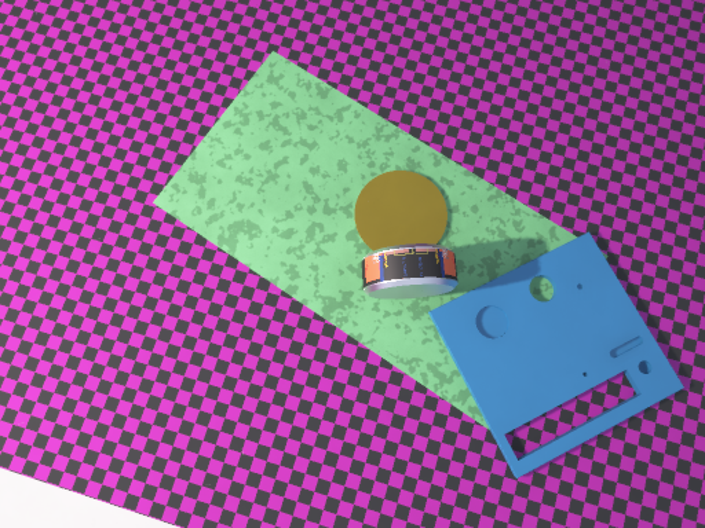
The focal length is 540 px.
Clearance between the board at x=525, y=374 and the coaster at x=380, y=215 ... 5.3 cm
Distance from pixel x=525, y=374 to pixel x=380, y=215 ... 20.6 cm
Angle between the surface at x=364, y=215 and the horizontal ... 0 degrees
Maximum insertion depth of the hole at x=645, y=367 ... 0.7 cm
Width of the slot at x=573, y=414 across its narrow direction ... 2.5 cm
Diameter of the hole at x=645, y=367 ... 1.3 cm
